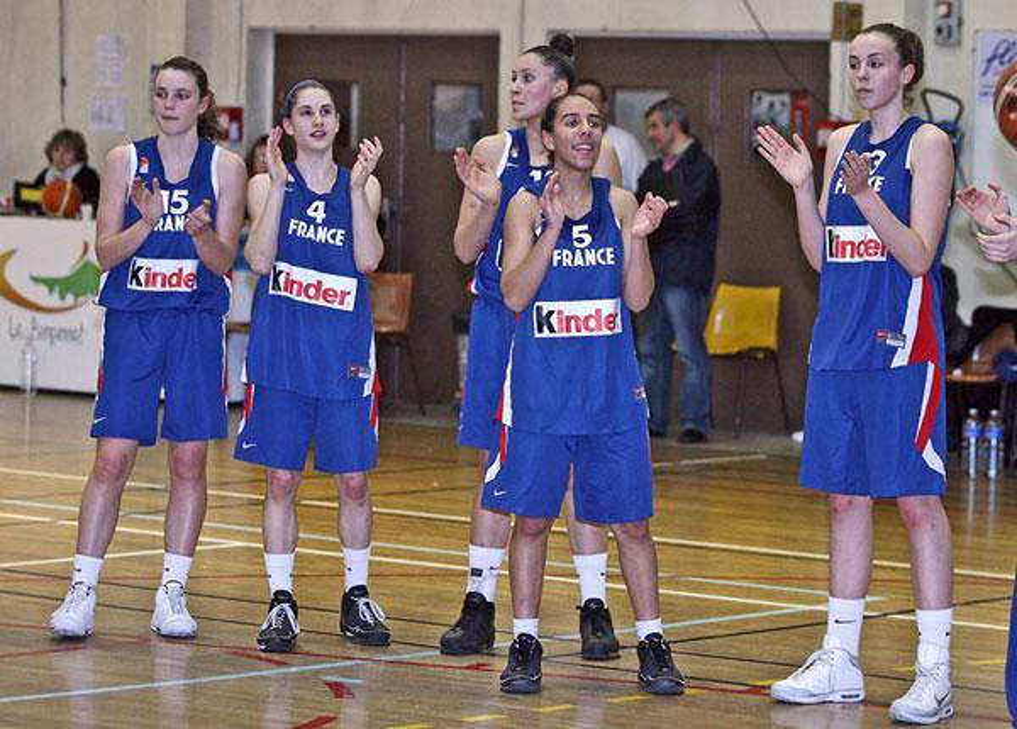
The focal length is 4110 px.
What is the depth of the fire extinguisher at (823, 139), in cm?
2855.1
